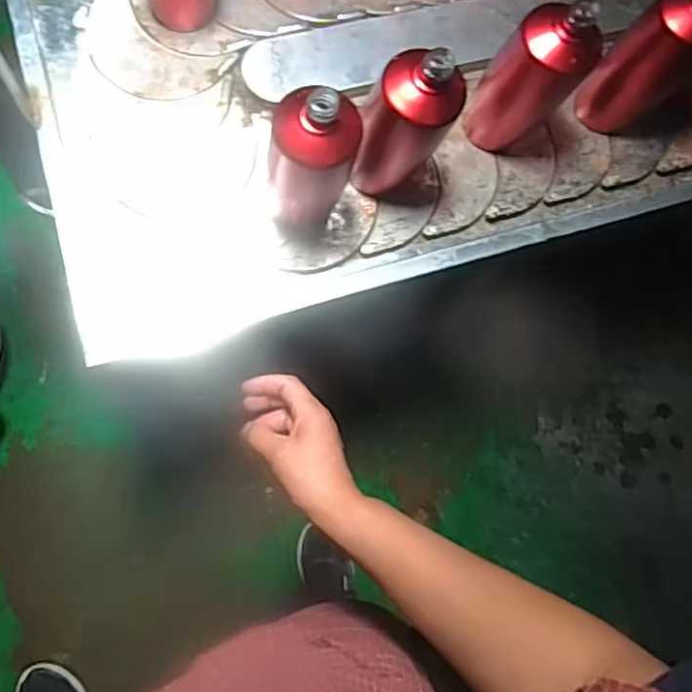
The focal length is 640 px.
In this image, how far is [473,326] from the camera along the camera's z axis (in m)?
1.409

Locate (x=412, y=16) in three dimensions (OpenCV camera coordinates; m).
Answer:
(0.080, -0.398, 0.735)

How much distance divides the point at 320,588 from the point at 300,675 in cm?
74.6

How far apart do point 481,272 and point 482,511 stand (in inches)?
19.21

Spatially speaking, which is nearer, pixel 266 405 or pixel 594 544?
pixel 266 405

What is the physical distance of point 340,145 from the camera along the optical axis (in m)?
0.527

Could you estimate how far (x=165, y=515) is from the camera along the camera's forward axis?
1.209 m

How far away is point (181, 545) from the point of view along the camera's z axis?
3.946ft

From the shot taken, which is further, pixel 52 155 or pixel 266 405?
pixel 52 155

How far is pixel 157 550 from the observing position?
1.205 metres

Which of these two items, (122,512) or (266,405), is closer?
(266,405)

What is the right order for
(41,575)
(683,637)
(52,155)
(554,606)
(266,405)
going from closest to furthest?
(554,606), (266,405), (52,155), (41,575), (683,637)

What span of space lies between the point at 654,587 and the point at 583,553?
15.8 centimetres

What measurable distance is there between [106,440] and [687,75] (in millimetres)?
1092

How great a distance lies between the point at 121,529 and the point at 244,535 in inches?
9.15

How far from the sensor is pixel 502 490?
1.344 m

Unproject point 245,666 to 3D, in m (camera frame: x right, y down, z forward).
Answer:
(-0.074, 0.225, 0.485)

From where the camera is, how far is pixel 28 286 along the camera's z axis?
48.84 inches

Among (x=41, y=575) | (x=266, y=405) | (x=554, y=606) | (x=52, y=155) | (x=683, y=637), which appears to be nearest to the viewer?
(x=554, y=606)

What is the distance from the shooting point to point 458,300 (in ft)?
4.648

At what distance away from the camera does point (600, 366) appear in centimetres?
142.3

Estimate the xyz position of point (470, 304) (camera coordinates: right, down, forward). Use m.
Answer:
(0.264, -0.097, 1.404)

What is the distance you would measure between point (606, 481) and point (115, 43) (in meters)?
1.253
